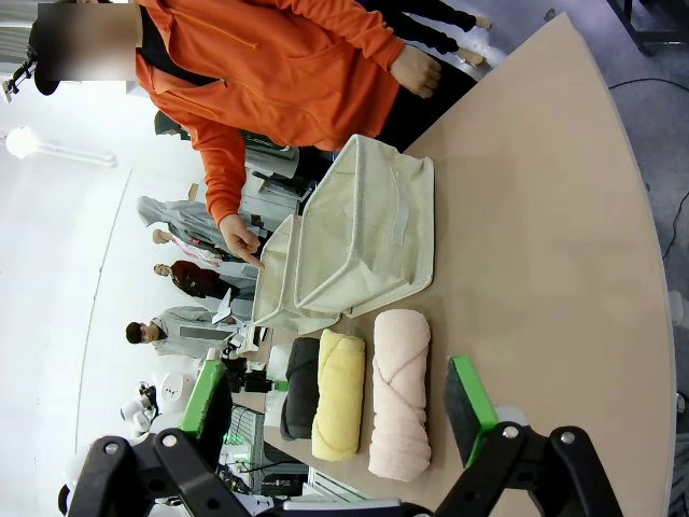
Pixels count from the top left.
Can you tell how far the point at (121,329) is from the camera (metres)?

4.60m

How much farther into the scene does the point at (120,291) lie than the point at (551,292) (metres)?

4.33m

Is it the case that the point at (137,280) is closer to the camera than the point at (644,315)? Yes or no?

no

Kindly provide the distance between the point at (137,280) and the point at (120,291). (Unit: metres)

0.29m

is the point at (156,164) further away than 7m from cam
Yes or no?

no

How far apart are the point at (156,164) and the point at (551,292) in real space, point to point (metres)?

5.06m

